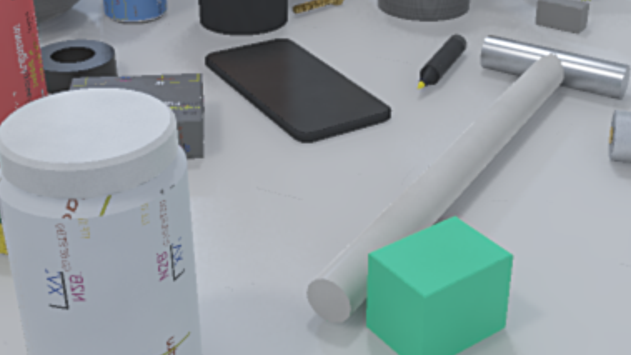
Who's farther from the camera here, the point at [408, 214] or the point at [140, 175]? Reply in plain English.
Of the point at [408, 214] and the point at [140, 175], the one with the larger depth is the point at [408, 214].
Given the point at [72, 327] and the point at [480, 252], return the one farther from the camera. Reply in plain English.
Looking at the point at [72, 327] and the point at [480, 252], the one further back is the point at [480, 252].
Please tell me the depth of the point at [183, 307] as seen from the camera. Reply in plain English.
In this image, the depth of the point at [183, 307] is roughly 38.6 centimeters.
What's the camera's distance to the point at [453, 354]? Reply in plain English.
From where the picture was taken, the point at [453, 354] is about 43.2 centimeters away.
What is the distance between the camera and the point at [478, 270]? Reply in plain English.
The z-distance from the camera to the point at [478, 270] is 41.6 centimeters.
